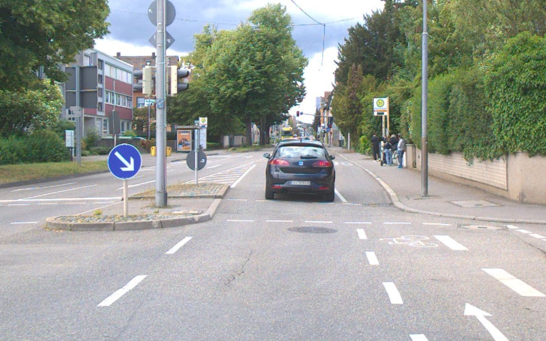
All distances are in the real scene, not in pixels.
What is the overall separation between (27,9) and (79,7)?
8.75ft

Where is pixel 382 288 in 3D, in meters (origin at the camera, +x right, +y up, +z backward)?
(1.14, -1.17, -7.60)

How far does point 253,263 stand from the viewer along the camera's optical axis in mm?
9078

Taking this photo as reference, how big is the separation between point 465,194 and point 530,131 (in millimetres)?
3484

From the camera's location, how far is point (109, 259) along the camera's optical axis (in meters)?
9.51

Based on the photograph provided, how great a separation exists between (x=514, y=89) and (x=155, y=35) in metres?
7.81

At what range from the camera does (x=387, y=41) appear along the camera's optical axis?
248 ft

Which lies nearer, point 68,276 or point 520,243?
point 68,276

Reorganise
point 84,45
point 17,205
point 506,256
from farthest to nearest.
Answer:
point 84,45, point 17,205, point 506,256

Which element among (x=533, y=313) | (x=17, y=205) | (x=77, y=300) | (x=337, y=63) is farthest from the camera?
(x=337, y=63)

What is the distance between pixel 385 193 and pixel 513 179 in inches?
189

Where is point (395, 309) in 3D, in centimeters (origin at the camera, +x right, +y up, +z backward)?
(111, -120, -663)

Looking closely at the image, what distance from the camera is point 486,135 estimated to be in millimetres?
18195

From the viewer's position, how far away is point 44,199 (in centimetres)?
1978

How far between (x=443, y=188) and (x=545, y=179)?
514 cm

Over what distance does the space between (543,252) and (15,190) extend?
1921 centimetres

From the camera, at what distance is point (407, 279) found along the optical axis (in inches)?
316

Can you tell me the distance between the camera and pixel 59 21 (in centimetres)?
2593

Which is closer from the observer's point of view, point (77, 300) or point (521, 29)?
point (77, 300)

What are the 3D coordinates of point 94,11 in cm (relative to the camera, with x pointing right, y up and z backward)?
(-695, 593, -2820)

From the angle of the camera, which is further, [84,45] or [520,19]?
[84,45]

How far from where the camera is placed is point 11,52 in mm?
25798

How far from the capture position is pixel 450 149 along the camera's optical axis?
76.5ft
